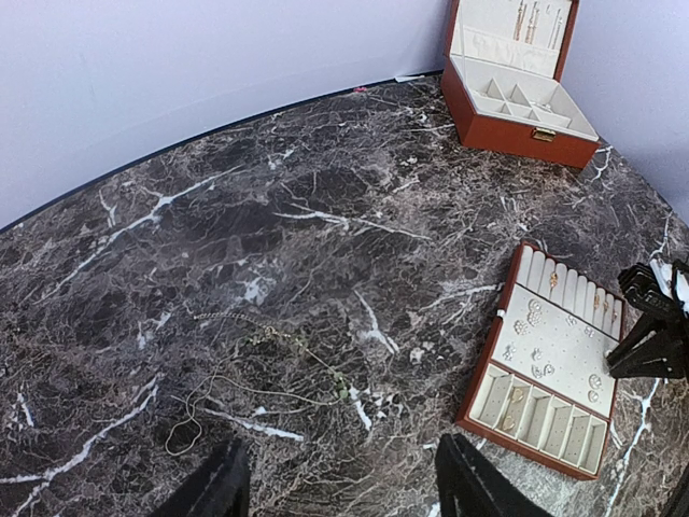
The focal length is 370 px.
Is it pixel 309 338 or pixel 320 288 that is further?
pixel 320 288

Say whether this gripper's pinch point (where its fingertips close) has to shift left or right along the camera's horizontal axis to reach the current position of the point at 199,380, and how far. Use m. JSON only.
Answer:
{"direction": "left", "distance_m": 0.118}

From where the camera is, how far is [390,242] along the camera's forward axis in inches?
15.07

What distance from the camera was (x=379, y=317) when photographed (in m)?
0.336

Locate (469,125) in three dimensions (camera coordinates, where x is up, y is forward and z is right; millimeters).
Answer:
(184, 461, 184)

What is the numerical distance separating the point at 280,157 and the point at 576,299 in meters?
0.382

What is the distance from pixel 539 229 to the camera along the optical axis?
41.5cm

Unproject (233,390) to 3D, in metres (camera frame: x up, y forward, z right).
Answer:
(-0.109, 0.288, -0.086)

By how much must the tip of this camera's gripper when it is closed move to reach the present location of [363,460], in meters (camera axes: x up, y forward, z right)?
(-0.105, 0.173, 0.020)

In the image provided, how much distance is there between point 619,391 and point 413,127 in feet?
1.424

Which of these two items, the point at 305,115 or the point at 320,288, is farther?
the point at 305,115

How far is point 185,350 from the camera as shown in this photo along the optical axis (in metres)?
0.302

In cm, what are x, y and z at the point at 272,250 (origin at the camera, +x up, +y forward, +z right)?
(1.0, 36.7, -6.3)

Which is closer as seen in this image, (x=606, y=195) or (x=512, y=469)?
(x=512, y=469)

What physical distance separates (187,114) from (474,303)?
0.424 m

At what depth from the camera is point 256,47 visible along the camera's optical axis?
42.6 cm

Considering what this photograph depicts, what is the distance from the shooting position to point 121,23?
300mm

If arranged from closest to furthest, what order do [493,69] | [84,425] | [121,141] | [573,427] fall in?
[84,425] < [573,427] < [121,141] < [493,69]

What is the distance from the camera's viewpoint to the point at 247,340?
31.3 cm

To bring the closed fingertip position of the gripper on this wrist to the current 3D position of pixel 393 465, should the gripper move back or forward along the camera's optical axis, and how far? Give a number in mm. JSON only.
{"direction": "forward", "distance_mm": 171}

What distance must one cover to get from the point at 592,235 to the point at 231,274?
1.506 ft

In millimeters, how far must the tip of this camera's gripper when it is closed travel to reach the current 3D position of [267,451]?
205

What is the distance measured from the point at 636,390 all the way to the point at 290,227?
0.435 metres

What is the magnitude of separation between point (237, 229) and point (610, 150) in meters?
0.678

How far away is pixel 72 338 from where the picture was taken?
293 mm

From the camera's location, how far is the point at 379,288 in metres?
0.353

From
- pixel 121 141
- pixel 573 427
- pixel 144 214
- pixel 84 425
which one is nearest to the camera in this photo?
pixel 84 425
